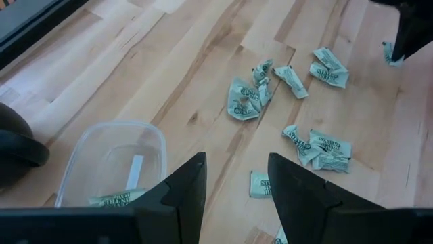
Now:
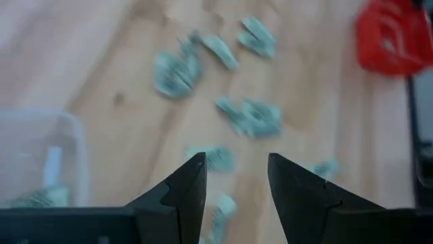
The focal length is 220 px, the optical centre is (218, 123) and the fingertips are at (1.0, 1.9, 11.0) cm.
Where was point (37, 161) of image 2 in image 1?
[124, 166]
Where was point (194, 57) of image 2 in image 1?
[265, 86]
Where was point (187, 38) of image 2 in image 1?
[259, 67]
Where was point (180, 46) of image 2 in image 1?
[253, 74]
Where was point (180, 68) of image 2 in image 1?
[252, 95]
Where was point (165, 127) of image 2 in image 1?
[233, 149]
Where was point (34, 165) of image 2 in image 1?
[121, 170]
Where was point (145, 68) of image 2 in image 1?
[218, 92]
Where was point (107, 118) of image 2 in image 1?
[183, 135]
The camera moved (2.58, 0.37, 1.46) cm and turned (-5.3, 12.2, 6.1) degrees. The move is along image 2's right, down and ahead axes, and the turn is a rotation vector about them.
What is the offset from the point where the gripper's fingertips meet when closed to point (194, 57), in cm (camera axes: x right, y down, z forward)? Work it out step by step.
Same point in image 1: (265, 86)
Lens distortion: small
With the camera's turn undone = (265, 86) rotated by (5.3, -12.2, -6.1) degrees = (213, 63)
Shift in x = 213 - 194 = 19 px
Pixels from centre = 213 - 218 = -5 px
Depth = (focal length * move right - pixels from centre * move ahead) / shift = (220 * 2.58 - (-5) * 1.46) / 19 = (567.6 - (-7.3)) / 19 = 574.9 / 19 = 30.3 cm
Right of the camera = (x - centre x) * depth / focal length = (194 - 218) * 30.3 / 220 = -3.3 cm
Down from the camera = (y - centre y) * depth / focal length = (57 - 123) * 30.3 / 220 = -9.1 cm
Offset = (right, down, depth) - fingertips = (-3.3, -9.1, 30.3) - (1.0, 1.9, 11.0) = (-4.3, -11.0, 19.3) cm
Would the fingertips close on that exact spot? no
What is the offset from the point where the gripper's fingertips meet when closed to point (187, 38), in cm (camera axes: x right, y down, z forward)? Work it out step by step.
Same point in image 1: (259, 67)
Lens distortion: small
With the camera's turn undone = (259, 67) rotated by (5.3, -12.2, -6.1) degrees = (205, 44)
Shift in x = 205 - 187 = 18 px
Pixels from centre = 205 - 218 = -13 px
Depth = (focal length * move right - pixels from centre * move ahead) / shift = (220 * 2.58 - (-13) * 1.46) / 18 = (567.6 - (-18.98)) / 18 = 586.58 / 18 = 32.6 cm
Right of the camera = (x - centre x) * depth / focal length = (187 - 218) * 32.6 / 220 = -4.6 cm
Down from the camera = (y - centre y) * depth / focal length = (38 - 123) * 32.6 / 220 = -12.6 cm
Offset = (right, down, depth) - fingertips = (-4.6, -12.6, 32.6) - (1.0, 1.9, 11.0) = (-5.6, -14.5, 21.6) cm
Would the fingertips close on that exact spot? no
